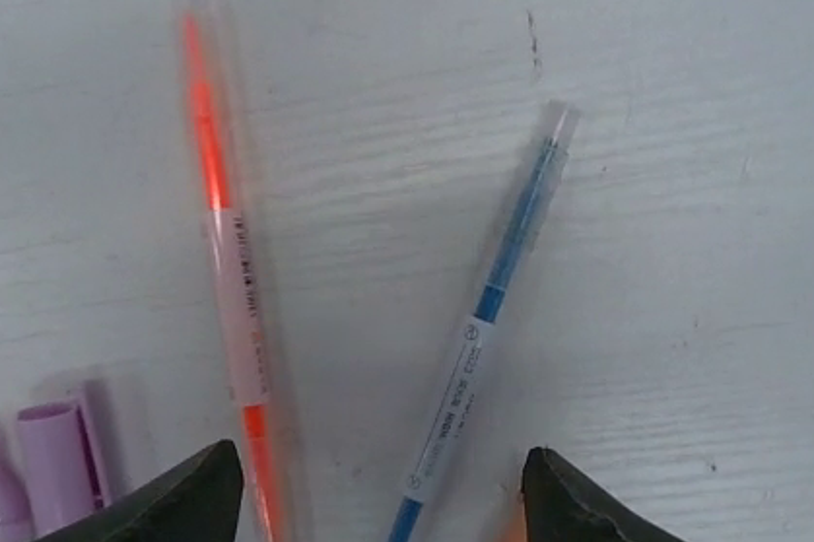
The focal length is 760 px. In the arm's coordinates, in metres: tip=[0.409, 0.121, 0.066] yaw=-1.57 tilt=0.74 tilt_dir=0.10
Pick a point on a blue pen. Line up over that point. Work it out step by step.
Blue pen: at (471, 373)
Spot straight below the gripper: (403, 420)
Offset right in the image ≈ 0.017 m
Offset up in the image ≈ 0.013 m
Image right, in the arm's axes = (cos(yaw), sin(yaw)) = (cos(-1.57), sin(-1.57)) = (0.001, -1.000)
Image up, in the arm's axes = (-sin(yaw), cos(yaw)) = (1.000, 0.001)
Move = offset right · image right + offset up · image up = 0.017 · (0.001, -1.000) + 0.013 · (1.000, 0.001) = (0.013, -0.017) m
Target = tip + move = (0.409, 0.121) + (0.013, -0.017) = (0.422, 0.104) m
Distance to move = √(0.013² + (-0.017)²) = 0.021 m
Lined up already (within 0.02 m)? 0.021 ≥ 0.02, so no
